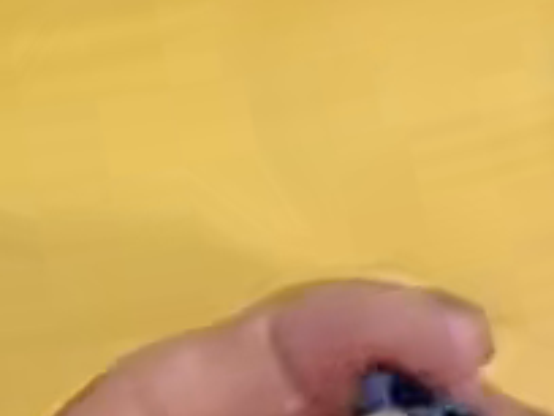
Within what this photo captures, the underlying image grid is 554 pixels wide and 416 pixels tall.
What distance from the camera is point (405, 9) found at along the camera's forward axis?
31.3 cm

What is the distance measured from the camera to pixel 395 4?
1.026ft

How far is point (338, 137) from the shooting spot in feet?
0.977

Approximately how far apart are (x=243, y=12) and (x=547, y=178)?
71 mm

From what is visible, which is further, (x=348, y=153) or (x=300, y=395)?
(x=348, y=153)

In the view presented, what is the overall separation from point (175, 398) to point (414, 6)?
153 millimetres

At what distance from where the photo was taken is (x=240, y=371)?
0.177m

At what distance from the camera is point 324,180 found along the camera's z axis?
292mm

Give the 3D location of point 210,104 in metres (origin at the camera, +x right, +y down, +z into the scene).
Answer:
(-0.013, -0.021, 0.301)

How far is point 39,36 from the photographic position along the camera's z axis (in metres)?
0.306

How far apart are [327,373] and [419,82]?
0.461ft

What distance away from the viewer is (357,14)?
31.1 cm

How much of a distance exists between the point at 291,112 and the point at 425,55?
0.031 meters

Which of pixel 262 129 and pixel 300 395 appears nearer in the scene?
pixel 300 395

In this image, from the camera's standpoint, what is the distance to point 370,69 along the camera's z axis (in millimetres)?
305

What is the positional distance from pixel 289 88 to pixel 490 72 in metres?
0.041

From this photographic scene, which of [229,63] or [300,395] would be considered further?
[229,63]

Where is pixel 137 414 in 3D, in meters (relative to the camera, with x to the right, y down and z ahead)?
(-0.017, 0.025, 0.183)

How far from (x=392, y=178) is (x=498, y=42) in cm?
4.2

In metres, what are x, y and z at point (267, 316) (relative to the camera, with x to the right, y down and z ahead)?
(-0.001, 0.013, 0.176)

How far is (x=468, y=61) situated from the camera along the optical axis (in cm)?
30.8
